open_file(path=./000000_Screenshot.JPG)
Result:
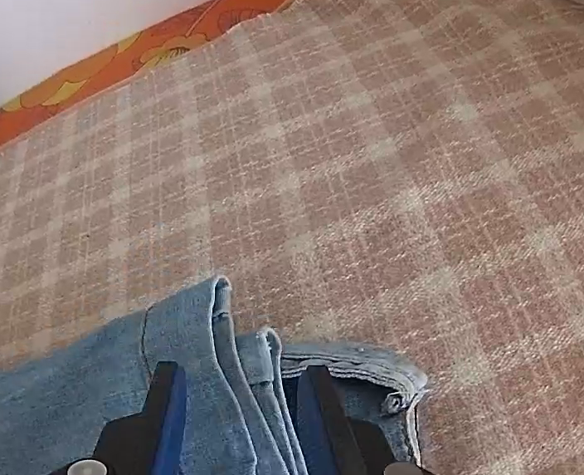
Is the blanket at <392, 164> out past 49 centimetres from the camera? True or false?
False
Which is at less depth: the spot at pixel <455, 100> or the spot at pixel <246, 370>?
The spot at pixel <246, 370>
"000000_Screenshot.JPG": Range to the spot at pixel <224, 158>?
About 28.2 centimetres
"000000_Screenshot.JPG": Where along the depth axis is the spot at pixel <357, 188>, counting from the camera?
About 24.2 centimetres
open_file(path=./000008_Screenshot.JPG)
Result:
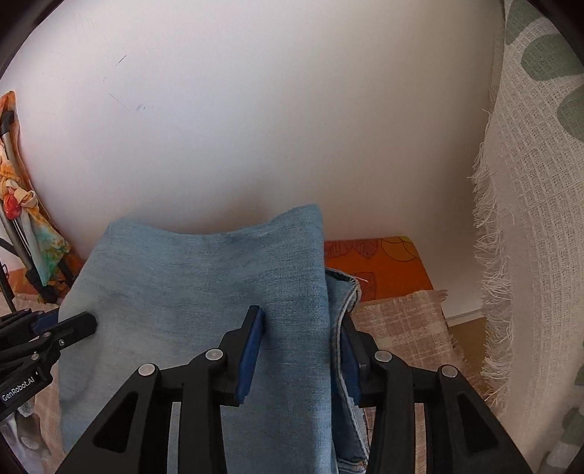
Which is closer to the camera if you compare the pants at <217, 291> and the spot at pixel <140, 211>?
The pants at <217, 291>
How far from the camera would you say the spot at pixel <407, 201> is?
About 23.5 centimetres
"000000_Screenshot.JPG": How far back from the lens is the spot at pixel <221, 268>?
About 24.1 centimetres
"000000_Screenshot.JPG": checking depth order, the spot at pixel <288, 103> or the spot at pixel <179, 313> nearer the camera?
The spot at pixel <179, 313>
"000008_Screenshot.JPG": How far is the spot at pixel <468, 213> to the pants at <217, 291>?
About 32.3 centimetres
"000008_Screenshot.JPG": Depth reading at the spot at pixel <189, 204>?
About 21.3 centimetres
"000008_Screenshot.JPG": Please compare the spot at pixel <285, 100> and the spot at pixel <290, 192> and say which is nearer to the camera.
The spot at pixel <285, 100>
